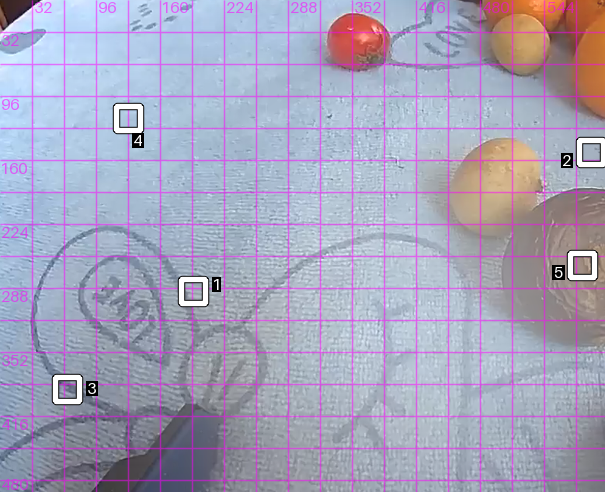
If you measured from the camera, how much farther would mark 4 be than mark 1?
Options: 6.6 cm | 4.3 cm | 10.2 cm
6.6 cm
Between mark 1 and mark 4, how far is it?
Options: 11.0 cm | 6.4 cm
11.0 cm
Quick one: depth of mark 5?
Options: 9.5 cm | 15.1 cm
9.5 cm
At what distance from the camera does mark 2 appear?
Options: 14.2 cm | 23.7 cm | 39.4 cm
14.2 cm
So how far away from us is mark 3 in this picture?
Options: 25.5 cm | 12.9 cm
12.9 cm
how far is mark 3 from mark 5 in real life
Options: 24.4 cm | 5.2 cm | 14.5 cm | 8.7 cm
14.5 cm
